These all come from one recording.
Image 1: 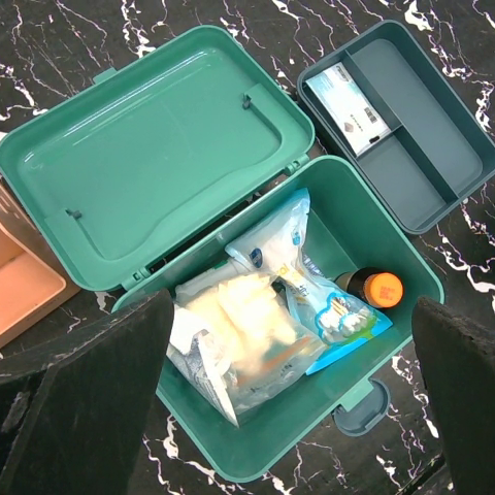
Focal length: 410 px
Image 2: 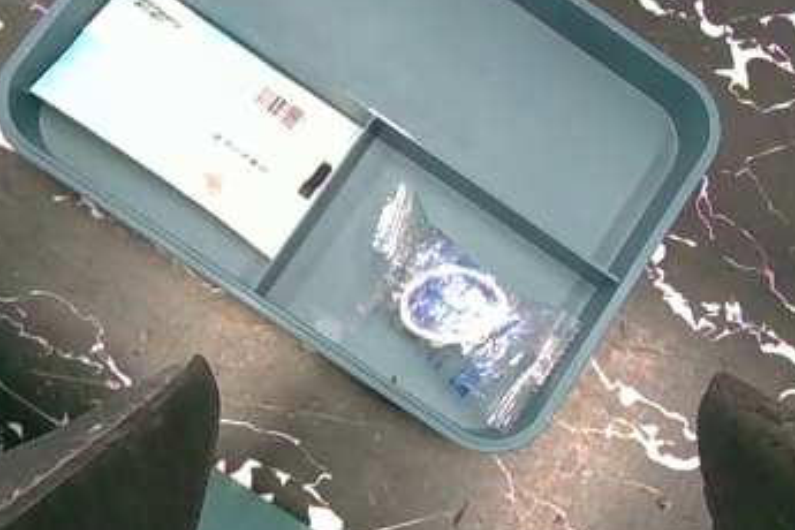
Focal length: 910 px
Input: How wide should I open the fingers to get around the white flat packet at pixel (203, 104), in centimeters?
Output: 5.6 cm
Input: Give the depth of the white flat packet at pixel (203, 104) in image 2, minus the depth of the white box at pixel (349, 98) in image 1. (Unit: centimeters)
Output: -13.4 cm
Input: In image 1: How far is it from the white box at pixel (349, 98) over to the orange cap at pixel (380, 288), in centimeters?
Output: 23.4 cm
